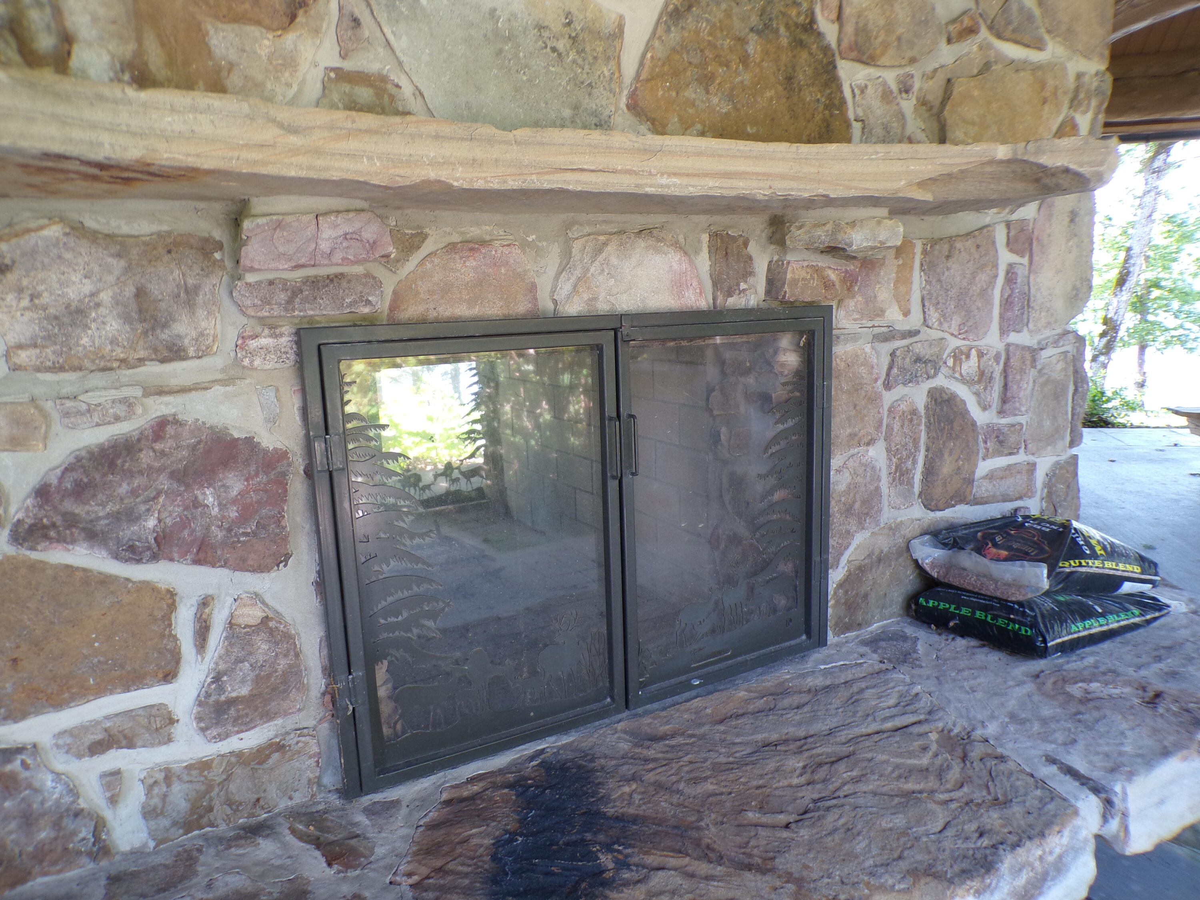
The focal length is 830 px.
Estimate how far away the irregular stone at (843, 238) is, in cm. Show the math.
Edge pixels: (785, 241), (902, 236)
Real size ≈ 26.5 cm
Size in pixels = √((902 − 785)² + (241 − 236)²) = 117 px
Depth = focal length × real size / size in pixels = 830 × 26.5 / 117 = 188.0 cm
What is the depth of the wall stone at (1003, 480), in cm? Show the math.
Edge pixels: (973, 486), (1035, 479)
Real size ≈ 15.9 cm
Size in pixels = √((1035 − 973)² + (486 − 479)²) = 62 px
Depth = focal length × real size / size in pixels = 830 × 15.9 / 62 = 212.9 cm
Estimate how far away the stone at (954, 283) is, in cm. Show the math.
Edge pixels: (973, 231), (973, 340)
Real size ≈ 25.7 cm
Size in pixels = 340 − 231 = 109 px
Depth = focal length × real size / size in pixels = 830 × 25.7 / 109 = 195.7 cm
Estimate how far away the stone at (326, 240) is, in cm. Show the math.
Edge pixels: (242, 246), (391, 238)
Real size ≈ 21.5 cm
Size in pixels = √((391 − 242)² + (246 − 238)²) = 149 px
Depth = focal length × real size / size in pixels = 830 × 21.5 / 149 = 119.8 cm
